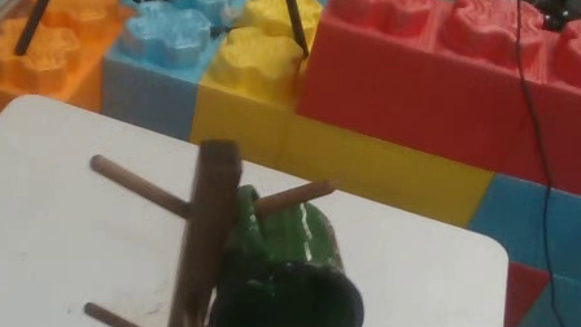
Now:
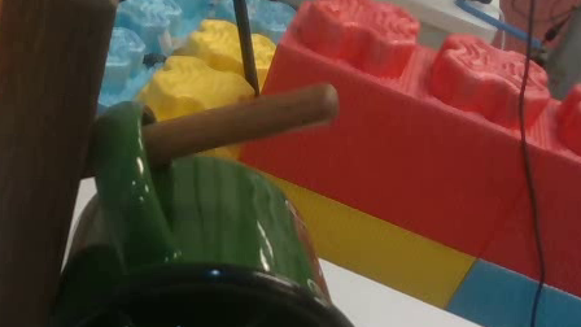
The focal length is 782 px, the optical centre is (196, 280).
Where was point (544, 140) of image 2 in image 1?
[541, 75]
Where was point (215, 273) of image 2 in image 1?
[288, 264]
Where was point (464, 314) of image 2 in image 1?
[490, 218]
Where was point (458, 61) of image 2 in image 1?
[466, 19]
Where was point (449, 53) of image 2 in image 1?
[458, 12]
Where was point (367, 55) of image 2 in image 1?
[392, 21]
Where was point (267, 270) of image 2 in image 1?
[309, 260]
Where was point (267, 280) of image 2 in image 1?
[310, 265]
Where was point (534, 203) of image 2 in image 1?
[537, 126]
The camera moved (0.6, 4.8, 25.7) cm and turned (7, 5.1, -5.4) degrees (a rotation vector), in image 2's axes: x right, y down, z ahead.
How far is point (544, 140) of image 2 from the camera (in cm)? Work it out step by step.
Match in image 1: (541, 75)
Lens distortion: small
Without the rotation = (541, 75) rotated by (-7, -5.1, 5.4) degrees = (467, 208)
Parallax in x = 467 - 544 = -77 px
Pixels from centre = 467 - 196 = 271 px
Depth = (focal length * move right - pixels from centre * move ahead) / parallax = (782 * 0.6 - 271 * 25.7) / (-77) = (469.2 - 6964.7) / (-77) = -6495.5 / (-77) = 84.4 cm
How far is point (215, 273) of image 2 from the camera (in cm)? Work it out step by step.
Match in image 1: (288, 264)
Lens distortion: small
Without the rotation = (288, 264) rotated by (-7, -5.1, 5.4) degrees = (215, 365)
Parallax in y = 365 - 273 = 92 px
Pixels from centre = 365 - 280 = 85 px
Depth = (focal length * move down - pixels from centre * move ahead) / parallax = (782 * 4.8 - 85 * 25.7) / 92 = (3753.6 - 2184.5) / 92 = 1569.1 / 92 = 17.1 cm
